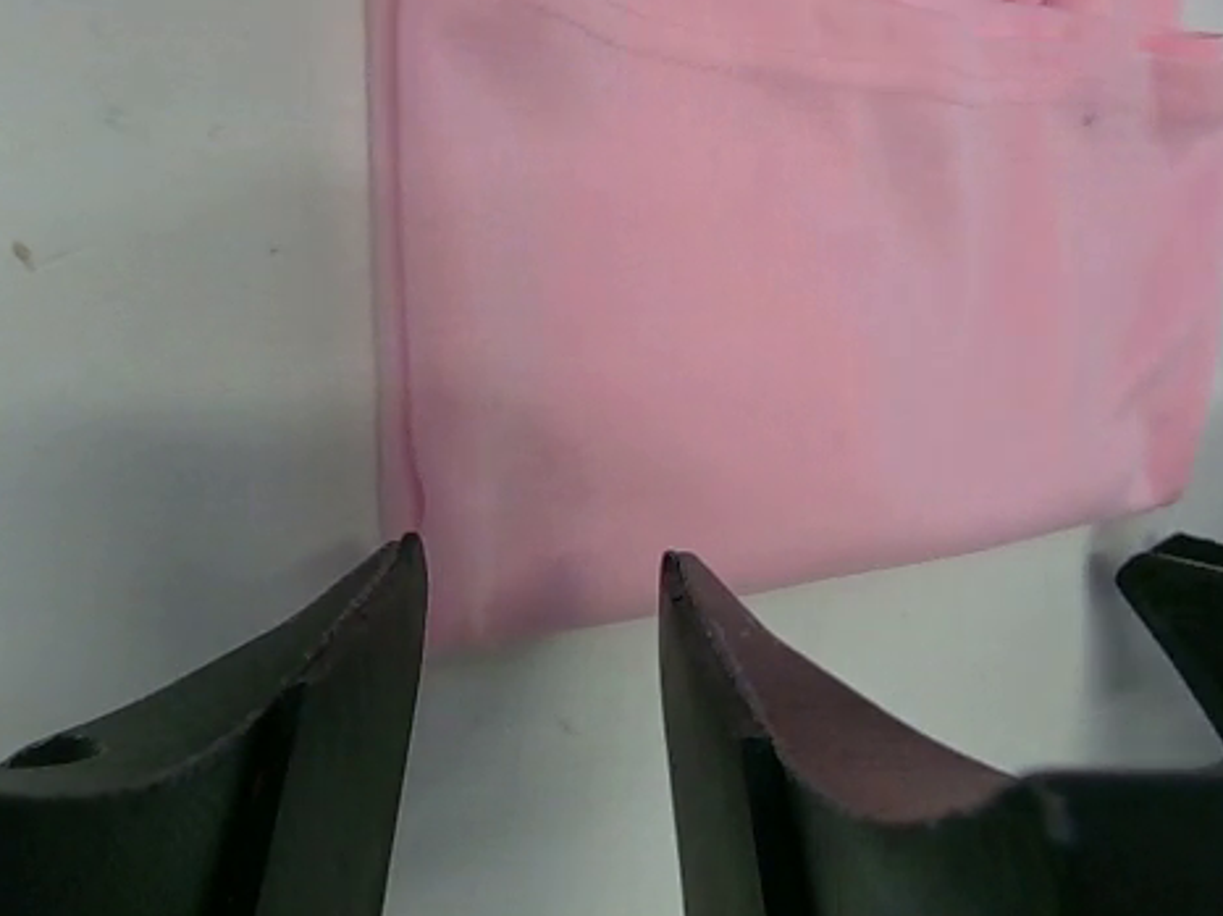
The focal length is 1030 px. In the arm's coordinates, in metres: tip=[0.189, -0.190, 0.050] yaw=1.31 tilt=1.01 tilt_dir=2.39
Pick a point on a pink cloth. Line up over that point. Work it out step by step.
Pink cloth: pixel (804, 132)
Going straight down, the gripper lands at: (413, 539)
Offset right in the image: about 0.091 m
Offset up in the image: about 0.084 m
Image right, in the arm's axes = (cos(yaw), sin(yaw)) = (cos(1.31), sin(1.31)) = (0.258, 0.966)
Image up, in the arm's axes = (-sin(yaw), cos(yaw)) = (-0.966, 0.258)
Move = offset right * image right + offset up * image up = 0.091 * (0.258, 0.966) + 0.084 * (-0.966, 0.258) = (-0.058, 0.110) m
New position = tip + move = (0.189, -0.190) + (-0.058, 0.110) = (0.131, -0.080) m
Length of the move = sqrt((-0.058)^2 + 0.110^2) = 0.124 m
Already lined up (within 0.02 m)? 0.124 >= 0.02, so no
